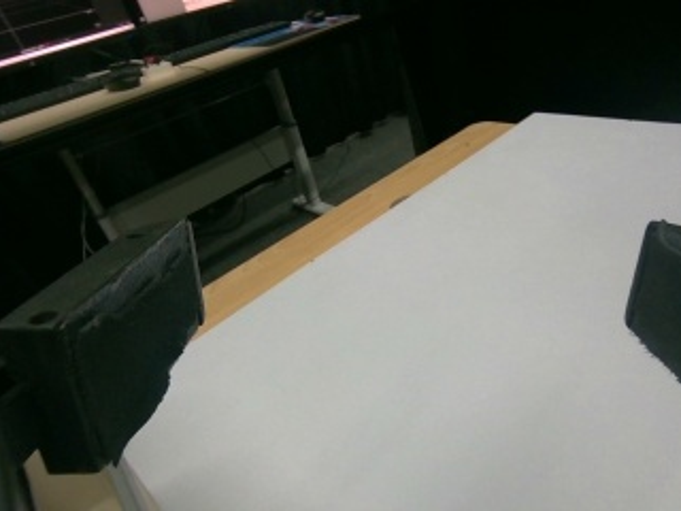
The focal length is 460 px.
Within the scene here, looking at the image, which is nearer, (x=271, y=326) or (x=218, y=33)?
(x=271, y=326)

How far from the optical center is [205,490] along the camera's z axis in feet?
0.895

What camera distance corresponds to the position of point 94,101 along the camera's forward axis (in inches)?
45.88

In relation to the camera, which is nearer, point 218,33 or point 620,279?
point 620,279

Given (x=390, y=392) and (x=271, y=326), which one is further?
(x=271, y=326)

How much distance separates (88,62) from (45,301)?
1607 millimetres

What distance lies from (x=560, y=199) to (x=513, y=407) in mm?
248

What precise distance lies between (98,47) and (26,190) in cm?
46.9

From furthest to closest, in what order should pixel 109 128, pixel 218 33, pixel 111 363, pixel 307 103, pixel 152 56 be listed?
1. pixel 307 103
2. pixel 218 33
3. pixel 152 56
4. pixel 109 128
5. pixel 111 363

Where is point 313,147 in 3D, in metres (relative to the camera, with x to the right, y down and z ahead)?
(-0.135, -0.576, 2.499)

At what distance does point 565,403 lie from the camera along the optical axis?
9.94 inches

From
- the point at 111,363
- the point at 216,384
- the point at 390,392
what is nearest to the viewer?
the point at 111,363

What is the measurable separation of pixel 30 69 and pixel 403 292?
1.414 meters

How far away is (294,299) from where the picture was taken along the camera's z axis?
0.406 metres

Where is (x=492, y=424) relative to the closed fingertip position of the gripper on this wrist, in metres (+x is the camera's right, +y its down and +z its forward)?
(0.067, 0.094, 0.145)

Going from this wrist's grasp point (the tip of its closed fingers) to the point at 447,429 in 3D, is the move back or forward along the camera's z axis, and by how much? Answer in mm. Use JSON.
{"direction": "forward", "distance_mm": 150}

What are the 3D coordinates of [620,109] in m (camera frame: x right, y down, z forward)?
(0.613, -0.320, 0.956)

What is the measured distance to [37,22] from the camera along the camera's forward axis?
1314 millimetres

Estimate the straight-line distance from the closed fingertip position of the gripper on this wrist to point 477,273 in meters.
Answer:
0.276

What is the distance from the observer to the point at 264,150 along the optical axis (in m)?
1.865

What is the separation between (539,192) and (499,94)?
93.7cm

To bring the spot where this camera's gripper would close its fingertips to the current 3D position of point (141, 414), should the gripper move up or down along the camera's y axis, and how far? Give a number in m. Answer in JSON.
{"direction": "down", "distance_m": 0.023}

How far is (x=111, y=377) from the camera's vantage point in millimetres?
70

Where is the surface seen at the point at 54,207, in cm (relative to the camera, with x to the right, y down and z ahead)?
(-87.1, -14.7, 148.9)

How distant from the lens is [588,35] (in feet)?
3.088

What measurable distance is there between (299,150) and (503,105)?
880 millimetres

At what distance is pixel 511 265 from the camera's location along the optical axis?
1.203 feet
